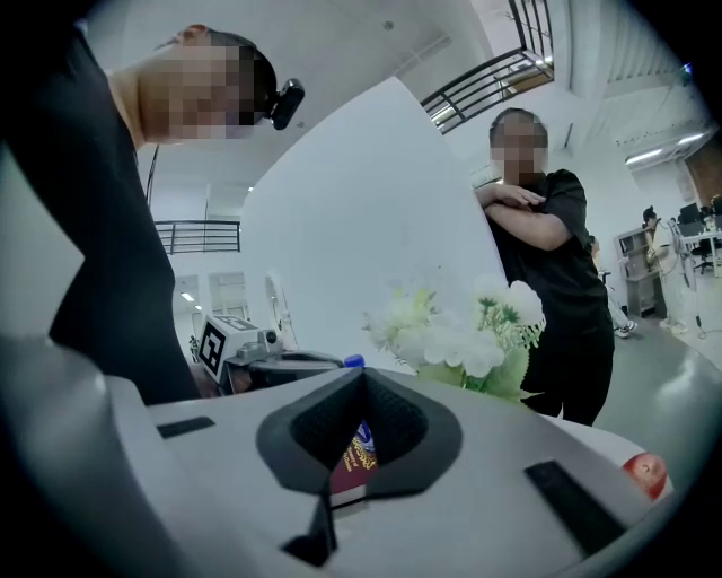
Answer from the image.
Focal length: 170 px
<question>Could you work out the distance between the spot at (431, 261) and the spot at (405, 260) in inches? Leave out the unit.</question>
<answer>3</answer>
<question>how far is it the spot at (329, 378) to the spot at (421, 212)
Use inches. Leave out the unit.</question>
<answer>21</answer>
<question>camera to the spot at (405, 260) distance pls
Use inches. Leave out the unit.</question>
<answer>21</answer>
